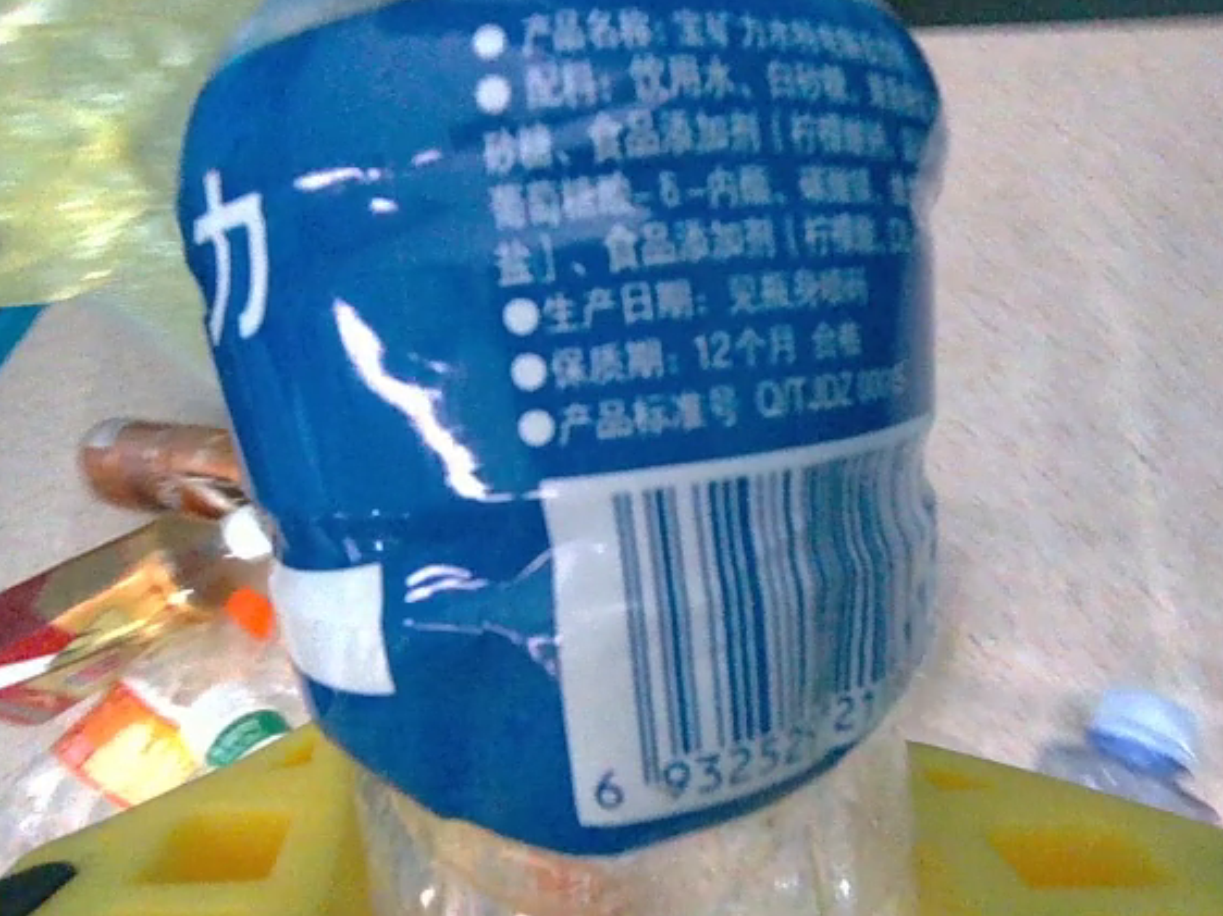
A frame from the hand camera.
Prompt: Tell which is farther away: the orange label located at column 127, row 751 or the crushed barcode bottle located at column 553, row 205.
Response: orange label

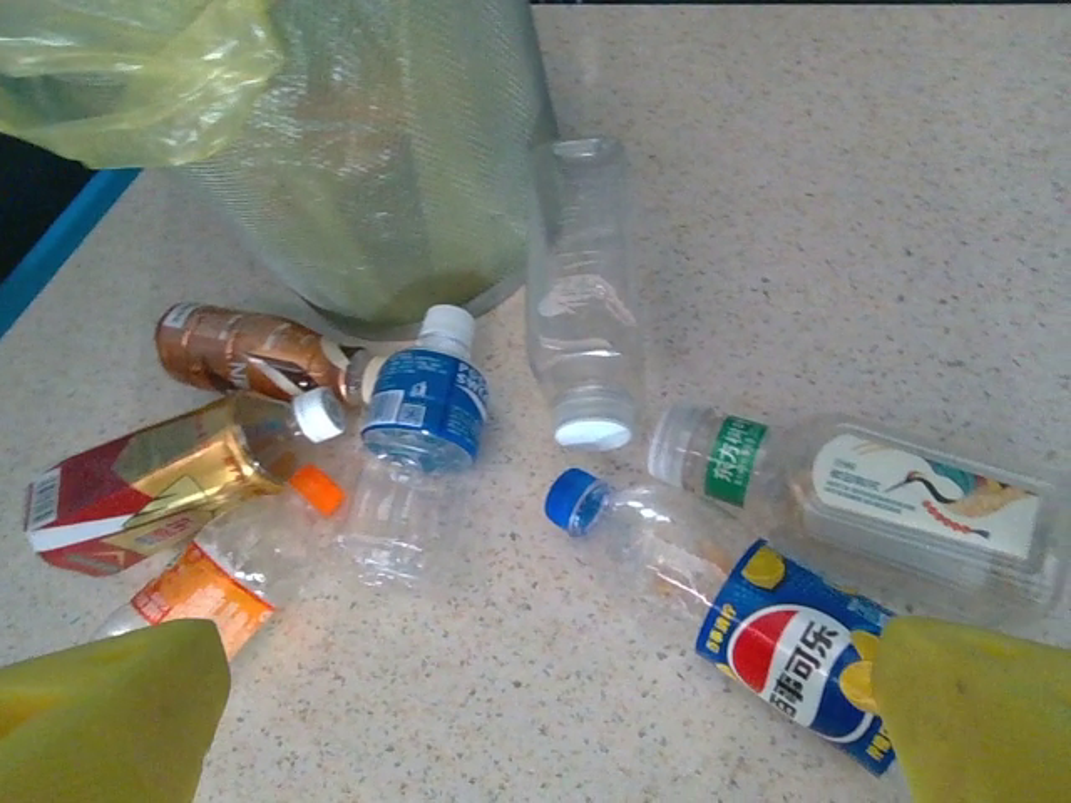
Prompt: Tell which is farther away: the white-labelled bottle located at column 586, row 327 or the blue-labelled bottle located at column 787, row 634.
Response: white-labelled bottle

